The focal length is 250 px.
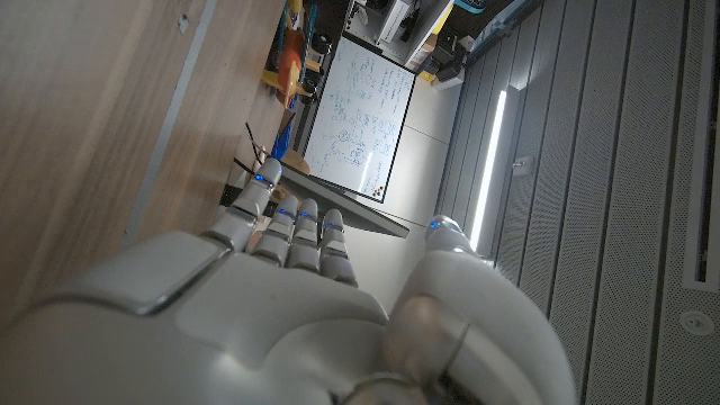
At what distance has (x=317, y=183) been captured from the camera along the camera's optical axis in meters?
0.559

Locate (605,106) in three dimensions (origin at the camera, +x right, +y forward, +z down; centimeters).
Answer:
(138.0, 137.1, -52.0)

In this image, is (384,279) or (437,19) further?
(384,279)

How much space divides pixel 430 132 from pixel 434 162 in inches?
11.57

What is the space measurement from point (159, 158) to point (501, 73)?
2.734 m

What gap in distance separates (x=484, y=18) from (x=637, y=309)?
2.158m

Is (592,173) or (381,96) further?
(381,96)

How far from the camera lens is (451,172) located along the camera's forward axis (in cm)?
250.6

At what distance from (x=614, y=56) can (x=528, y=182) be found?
0.746m

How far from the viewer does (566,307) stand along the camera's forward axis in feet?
4.232

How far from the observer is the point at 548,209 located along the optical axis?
150.9 cm

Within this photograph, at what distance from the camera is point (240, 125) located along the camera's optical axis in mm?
483

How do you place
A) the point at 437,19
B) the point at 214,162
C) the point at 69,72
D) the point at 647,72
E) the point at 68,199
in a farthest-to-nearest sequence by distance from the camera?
1. the point at 437,19
2. the point at 647,72
3. the point at 214,162
4. the point at 68,199
5. the point at 69,72

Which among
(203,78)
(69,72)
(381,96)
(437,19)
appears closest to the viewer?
(69,72)

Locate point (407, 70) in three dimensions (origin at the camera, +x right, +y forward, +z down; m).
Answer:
(0.485, 2.293, -1.175)

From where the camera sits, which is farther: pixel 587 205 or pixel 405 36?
pixel 405 36

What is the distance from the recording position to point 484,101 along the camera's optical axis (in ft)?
7.740

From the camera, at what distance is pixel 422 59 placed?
7.572 ft

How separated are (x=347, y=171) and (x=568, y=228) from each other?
1.500 metres

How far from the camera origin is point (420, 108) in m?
2.556

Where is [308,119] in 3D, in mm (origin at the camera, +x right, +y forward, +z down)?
(-381, 2050, -675)

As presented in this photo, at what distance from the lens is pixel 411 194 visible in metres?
2.491

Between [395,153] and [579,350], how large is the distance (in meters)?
1.674
